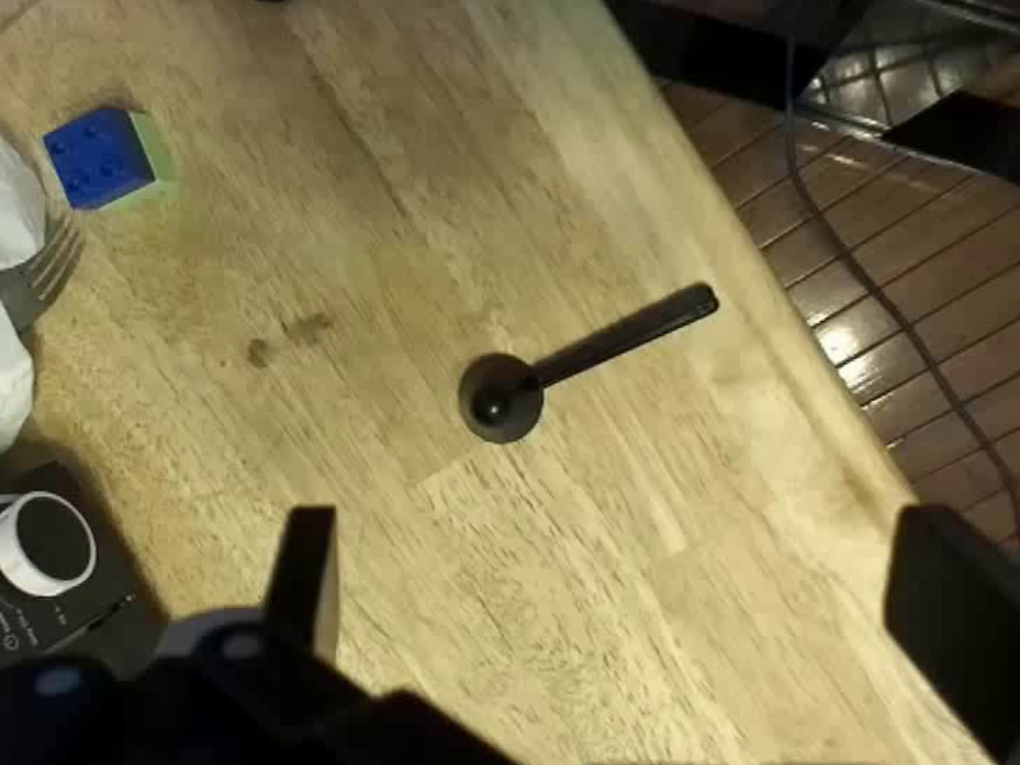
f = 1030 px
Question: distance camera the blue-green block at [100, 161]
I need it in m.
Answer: 0.417 metres

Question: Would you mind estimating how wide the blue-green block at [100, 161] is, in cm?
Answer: 4.8 centimetres

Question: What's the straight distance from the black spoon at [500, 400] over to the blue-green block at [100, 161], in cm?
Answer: 18.9 centimetres

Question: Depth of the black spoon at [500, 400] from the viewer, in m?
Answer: 0.418 metres

